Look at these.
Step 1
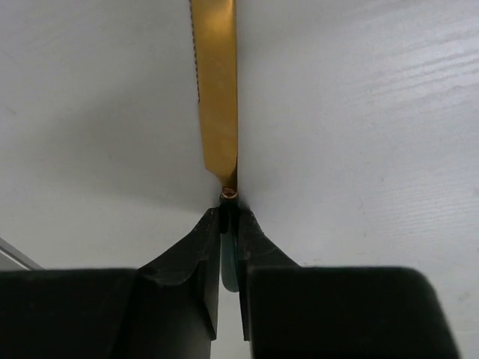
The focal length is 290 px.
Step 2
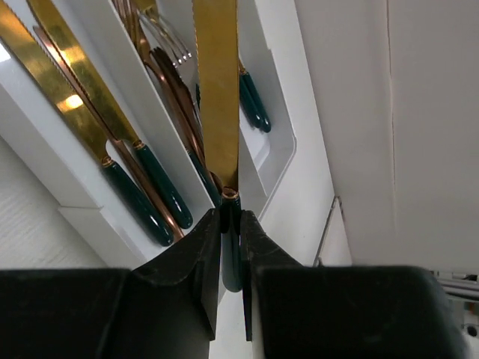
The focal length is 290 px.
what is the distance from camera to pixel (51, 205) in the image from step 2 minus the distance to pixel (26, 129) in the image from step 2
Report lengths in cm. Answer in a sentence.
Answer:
The range offset of pixel (51, 205) in the image from step 2 beyond pixel (26, 129) in the image from step 2 is 3.4 centimeters.
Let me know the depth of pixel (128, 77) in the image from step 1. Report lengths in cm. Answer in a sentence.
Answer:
From the lens, pixel (128, 77) in the image from step 1 is about 10.7 centimeters away.
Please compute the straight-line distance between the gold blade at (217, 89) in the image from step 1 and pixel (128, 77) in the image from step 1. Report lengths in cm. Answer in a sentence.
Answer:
The distance of the gold blade at (217, 89) in the image from step 1 from pixel (128, 77) in the image from step 1 is about 3.5 centimeters.
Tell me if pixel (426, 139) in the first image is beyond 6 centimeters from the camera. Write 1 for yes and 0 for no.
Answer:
1
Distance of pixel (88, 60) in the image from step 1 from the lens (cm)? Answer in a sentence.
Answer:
Looking through the camera, pixel (88, 60) in the image from step 1 is about 10.5 centimeters away.
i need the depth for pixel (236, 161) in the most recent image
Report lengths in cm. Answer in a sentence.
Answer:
The z-distance from the camera to pixel (236, 161) in the most recent image is 12.5 centimeters.
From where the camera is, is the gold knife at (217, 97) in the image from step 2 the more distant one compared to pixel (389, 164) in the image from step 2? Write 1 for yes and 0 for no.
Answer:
0
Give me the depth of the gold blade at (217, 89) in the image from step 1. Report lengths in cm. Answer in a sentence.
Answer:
The camera is separated from the gold blade at (217, 89) in the image from step 1 by 10.3 centimeters.
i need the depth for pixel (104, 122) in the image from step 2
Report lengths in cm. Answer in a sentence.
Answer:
Pixel (104, 122) in the image from step 2 appears at a camera distance of 19.0 centimeters.
